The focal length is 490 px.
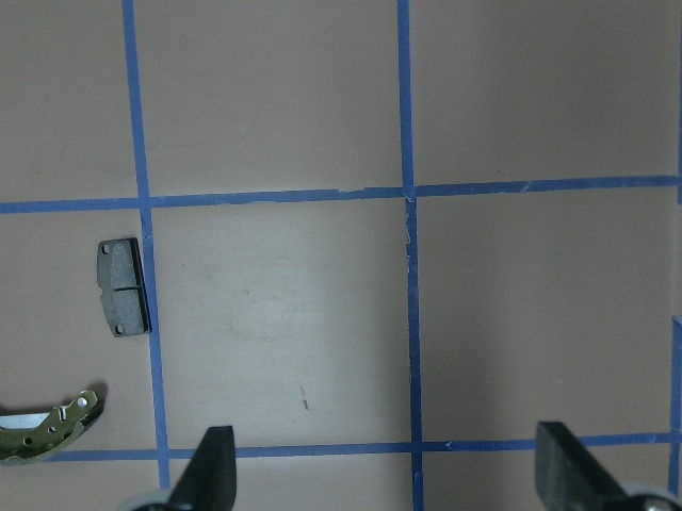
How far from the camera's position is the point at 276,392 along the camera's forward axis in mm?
465

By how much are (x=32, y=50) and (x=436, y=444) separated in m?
0.516

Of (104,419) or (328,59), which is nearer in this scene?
(328,59)

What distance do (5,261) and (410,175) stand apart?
382 mm

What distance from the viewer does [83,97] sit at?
443 mm

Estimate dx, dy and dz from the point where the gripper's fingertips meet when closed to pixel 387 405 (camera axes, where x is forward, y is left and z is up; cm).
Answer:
(30.4, -2.8, -8.1)

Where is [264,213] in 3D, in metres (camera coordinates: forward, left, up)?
(0.449, 0.072, 0.040)

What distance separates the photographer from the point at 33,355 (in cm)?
46.5

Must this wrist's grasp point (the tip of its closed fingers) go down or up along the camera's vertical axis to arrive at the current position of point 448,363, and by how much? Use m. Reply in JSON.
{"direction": "down", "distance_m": 0.041}

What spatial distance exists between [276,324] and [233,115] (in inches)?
7.61

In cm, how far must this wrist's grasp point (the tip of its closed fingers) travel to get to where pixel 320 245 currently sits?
30.1

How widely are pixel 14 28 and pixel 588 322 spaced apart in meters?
0.582

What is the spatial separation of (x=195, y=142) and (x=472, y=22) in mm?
266

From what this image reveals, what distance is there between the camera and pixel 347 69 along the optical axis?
0.436m

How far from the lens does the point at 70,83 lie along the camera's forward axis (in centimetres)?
44.2

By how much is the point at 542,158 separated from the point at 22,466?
0.571m

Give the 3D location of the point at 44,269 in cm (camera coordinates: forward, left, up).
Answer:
(45.7, 27.8, -1.1)

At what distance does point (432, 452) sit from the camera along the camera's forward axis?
0.468 m

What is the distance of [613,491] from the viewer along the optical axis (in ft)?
0.361

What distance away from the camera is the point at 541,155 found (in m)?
0.440

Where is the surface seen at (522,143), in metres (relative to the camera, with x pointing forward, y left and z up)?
(0.439, -0.159, 0.102)

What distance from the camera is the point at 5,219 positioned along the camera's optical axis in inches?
17.87

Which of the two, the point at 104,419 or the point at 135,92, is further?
the point at 104,419

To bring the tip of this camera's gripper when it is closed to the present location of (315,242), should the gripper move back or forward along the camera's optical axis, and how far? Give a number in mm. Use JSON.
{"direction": "forward", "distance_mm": 291}
